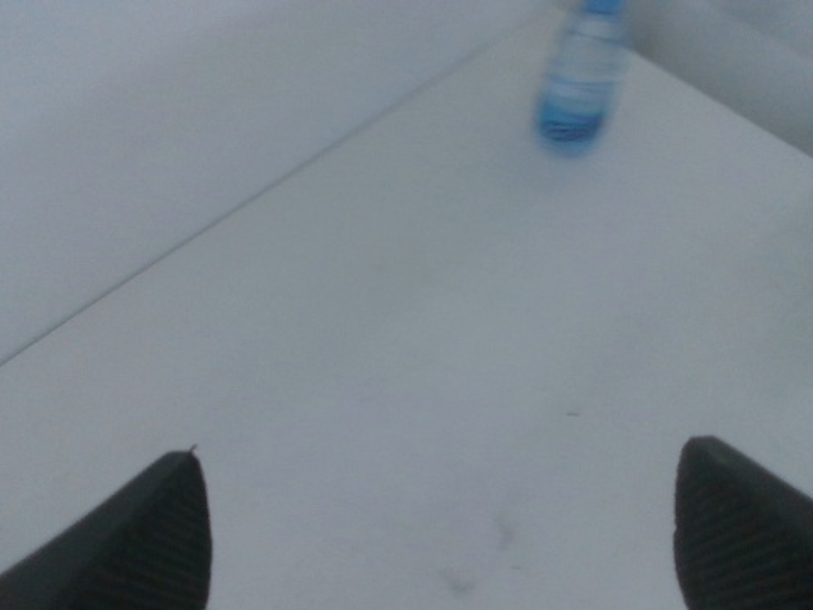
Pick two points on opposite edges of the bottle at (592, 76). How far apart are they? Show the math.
Physical span ~ 6.2 cm
Endpoints: (550, 64), (617, 83)
Span in the image = sqrt((617 - 550)**2 + (83 - 64)**2) = 70 px
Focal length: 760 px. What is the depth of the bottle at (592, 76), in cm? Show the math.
Depth = focal length * physical span / span in the image = 760 * 6.2 / 70 = 67.3 cm
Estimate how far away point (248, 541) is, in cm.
52.6
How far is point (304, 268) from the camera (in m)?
0.65
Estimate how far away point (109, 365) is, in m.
0.60
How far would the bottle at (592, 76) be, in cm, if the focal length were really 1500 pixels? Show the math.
Depth = focal length * physical span / span in the image = 1500 * 6.2 / 70 = 132.9 cm
